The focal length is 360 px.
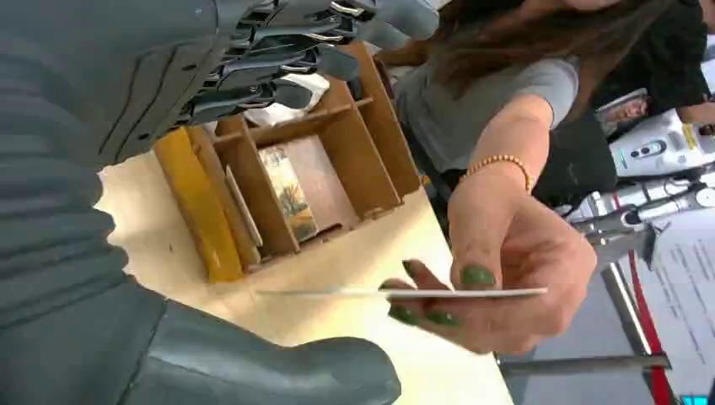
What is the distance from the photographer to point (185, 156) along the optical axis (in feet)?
0.963

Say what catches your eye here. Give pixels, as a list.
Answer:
- thin card [405,292]
- box [277,182]
